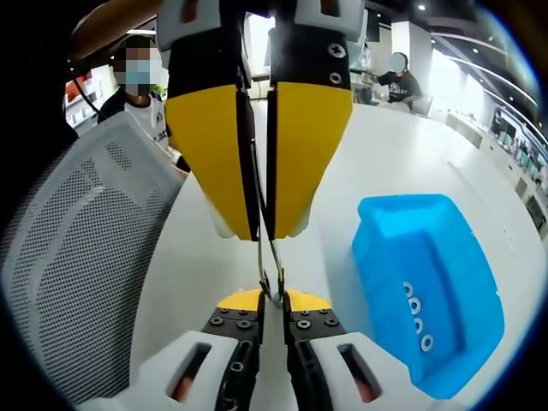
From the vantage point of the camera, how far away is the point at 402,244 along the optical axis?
0.492 ft

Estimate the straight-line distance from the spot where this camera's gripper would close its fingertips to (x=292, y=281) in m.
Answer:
0.019

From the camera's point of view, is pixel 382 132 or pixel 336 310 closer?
pixel 336 310

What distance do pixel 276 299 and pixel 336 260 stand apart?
6.2 centimetres

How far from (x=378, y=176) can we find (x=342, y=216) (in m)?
0.110

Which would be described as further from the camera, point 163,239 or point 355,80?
point 355,80

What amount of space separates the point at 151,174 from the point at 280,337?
0.809ft

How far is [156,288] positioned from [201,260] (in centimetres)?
5.7

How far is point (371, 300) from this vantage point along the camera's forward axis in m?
0.113

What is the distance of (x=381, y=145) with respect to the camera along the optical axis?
314 millimetres

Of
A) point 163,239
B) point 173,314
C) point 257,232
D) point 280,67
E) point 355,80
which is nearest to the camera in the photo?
point 280,67

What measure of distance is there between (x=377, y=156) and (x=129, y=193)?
1.282 ft

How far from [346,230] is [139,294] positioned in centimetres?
24.3

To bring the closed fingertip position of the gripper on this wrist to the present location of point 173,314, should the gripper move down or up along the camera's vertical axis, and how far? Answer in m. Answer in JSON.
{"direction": "down", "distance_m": 0.028}

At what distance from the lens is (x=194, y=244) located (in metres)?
0.171

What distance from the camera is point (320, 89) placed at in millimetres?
39

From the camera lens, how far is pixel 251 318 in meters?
0.073

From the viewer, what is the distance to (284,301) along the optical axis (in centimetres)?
9.2

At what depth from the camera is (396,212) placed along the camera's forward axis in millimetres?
133

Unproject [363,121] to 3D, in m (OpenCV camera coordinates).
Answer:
(0.249, -0.251, 0.429)

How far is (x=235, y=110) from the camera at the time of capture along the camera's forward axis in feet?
0.131

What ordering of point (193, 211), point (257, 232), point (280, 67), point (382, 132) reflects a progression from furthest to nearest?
point (382, 132) > point (193, 211) > point (257, 232) > point (280, 67)

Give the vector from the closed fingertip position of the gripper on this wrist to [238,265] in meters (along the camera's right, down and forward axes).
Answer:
(-0.037, -0.012, 0.029)

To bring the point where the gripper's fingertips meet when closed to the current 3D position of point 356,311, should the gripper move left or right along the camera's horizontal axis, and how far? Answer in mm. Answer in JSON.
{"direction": "right", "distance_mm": 60}

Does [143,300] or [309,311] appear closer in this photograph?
[309,311]

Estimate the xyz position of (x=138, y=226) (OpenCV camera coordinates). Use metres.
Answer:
(-0.172, 0.021, 0.178)

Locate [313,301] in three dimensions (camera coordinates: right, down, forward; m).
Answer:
(0.020, 0.050, 0.087)
